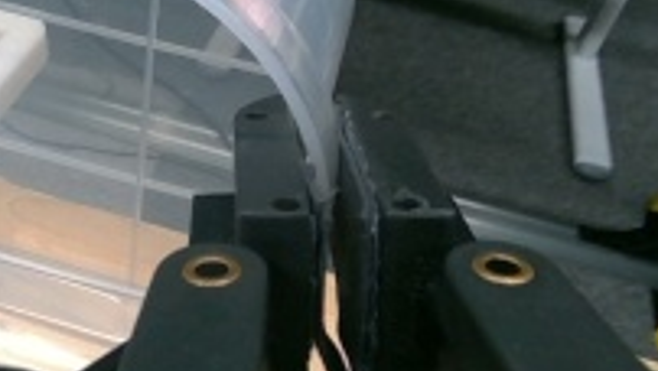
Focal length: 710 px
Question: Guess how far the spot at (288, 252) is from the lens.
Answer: The depth is 0.083 metres.

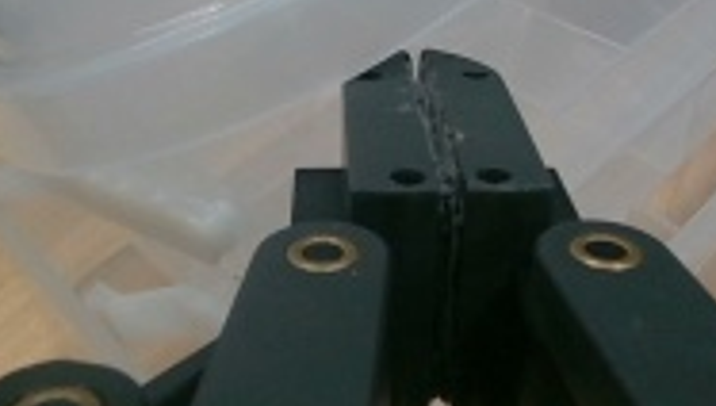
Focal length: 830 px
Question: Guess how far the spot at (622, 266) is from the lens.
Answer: The depth is 0.074 metres.

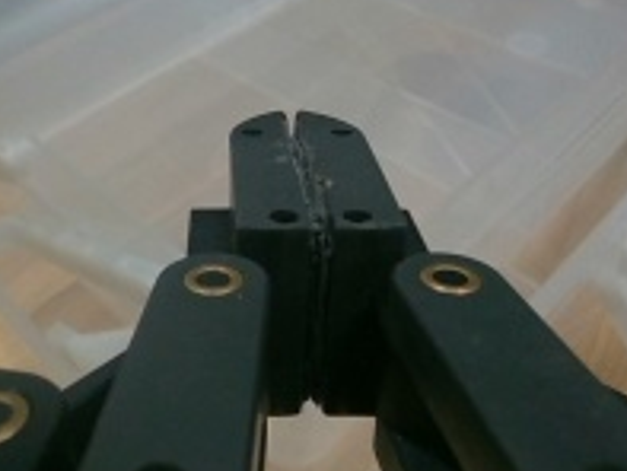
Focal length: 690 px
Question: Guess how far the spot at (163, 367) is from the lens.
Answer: The depth is 0.063 metres.

